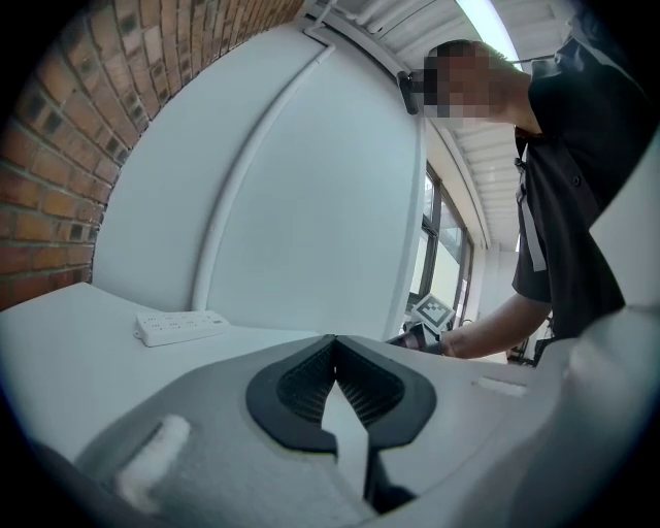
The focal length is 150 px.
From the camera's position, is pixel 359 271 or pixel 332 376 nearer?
pixel 332 376

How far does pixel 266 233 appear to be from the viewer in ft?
1.54

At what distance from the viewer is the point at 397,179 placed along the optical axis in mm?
816

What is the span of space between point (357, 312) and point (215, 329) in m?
0.56

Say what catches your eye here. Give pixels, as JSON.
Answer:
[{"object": "power strip", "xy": [182, 326]}]

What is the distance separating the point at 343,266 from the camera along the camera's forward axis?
63.7cm

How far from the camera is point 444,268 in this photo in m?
2.06

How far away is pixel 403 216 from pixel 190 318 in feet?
3.39

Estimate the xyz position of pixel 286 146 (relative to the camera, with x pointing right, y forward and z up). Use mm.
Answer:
(-161, 477, 406)

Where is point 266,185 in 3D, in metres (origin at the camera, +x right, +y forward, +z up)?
(-0.210, 0.457, 0.243)

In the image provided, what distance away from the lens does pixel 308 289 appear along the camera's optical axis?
1.829 feet

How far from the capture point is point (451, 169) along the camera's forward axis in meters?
1.53

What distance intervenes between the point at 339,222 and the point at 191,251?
0.52 metres

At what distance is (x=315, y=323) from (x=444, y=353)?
45.8 centimetres

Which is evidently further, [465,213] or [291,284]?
[465,213]

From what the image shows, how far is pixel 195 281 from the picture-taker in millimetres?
346

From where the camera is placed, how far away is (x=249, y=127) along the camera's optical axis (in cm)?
39.2

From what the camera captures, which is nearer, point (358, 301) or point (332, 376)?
point (332, 376)
